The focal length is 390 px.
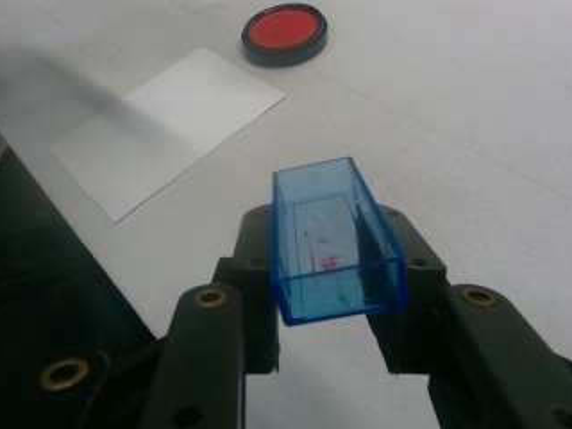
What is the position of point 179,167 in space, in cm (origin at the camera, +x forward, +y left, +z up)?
(25.6, 7.0, 3.1)

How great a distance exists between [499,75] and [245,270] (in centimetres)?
26.3

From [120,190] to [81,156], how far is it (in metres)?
0.051

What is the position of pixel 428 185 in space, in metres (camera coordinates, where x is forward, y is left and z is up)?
(0.222, -0.081, 0.017)

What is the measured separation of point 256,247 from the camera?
0.087 metres

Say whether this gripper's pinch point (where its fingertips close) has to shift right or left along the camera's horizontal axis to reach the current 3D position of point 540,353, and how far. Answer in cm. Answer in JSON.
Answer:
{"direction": "right", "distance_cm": 2.9}

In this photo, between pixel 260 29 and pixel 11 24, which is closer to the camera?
pixel 260 29

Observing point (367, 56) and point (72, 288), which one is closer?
point (72, 288)

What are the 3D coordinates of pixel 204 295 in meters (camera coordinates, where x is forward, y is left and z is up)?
(0.073, 0.015, -0.015)

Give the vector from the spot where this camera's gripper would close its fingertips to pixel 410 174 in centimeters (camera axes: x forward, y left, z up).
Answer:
(11.5, -6.4, 3.0)

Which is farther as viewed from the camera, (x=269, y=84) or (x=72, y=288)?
(x=269, y=84)

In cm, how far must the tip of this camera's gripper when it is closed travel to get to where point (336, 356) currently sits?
8.8

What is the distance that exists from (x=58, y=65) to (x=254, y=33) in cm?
18.4

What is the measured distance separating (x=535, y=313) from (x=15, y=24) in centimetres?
51.5

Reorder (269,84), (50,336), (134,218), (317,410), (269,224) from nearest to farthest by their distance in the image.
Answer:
1. (269,224)
2. (317,410)
3. (50,336)
4. (134,218)
5. (269,84)

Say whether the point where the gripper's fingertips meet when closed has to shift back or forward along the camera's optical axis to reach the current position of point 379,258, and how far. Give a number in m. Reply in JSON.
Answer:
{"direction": "back", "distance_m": 0.033}

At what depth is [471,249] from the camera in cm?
19.6

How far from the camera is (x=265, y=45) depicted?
0.299 m

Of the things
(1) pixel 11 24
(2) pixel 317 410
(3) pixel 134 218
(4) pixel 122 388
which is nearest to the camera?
(4) pixel 122 388

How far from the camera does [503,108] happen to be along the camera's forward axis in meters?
0.247

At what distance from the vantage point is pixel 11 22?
404mm

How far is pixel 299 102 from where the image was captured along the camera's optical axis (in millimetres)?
275

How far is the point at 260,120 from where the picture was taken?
0.887 feet

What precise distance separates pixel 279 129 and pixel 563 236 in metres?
0.173

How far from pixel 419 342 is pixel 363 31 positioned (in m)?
0.294

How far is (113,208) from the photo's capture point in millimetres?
244

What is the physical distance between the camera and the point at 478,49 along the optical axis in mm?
282
